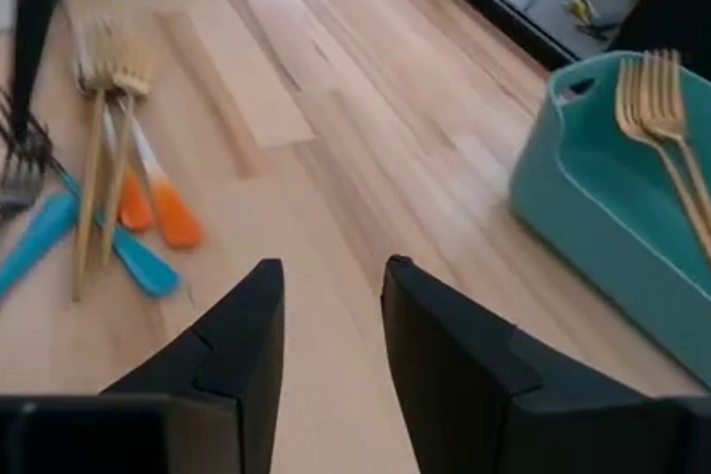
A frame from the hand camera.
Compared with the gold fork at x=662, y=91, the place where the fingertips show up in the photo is lower.
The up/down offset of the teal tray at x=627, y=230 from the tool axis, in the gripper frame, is 62 millimeters down.
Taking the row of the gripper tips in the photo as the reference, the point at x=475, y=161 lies above it.
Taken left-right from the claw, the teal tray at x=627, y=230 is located 157 millimeters to the right.
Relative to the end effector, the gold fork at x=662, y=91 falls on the right.
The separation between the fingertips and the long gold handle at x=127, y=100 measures 289 millimeters.
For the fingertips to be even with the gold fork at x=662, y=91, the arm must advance 255 millimeters.
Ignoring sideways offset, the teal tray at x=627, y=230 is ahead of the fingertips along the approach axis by 153 millimeters.
